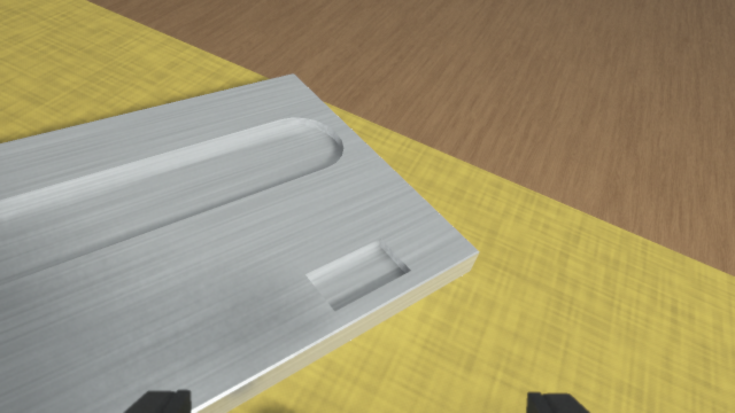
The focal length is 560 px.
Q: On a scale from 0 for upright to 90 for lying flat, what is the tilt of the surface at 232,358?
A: ~90°
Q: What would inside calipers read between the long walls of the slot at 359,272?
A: ~1.5 cm
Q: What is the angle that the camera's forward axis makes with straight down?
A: ~46°
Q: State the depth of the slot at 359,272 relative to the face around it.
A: ~0.3 cm
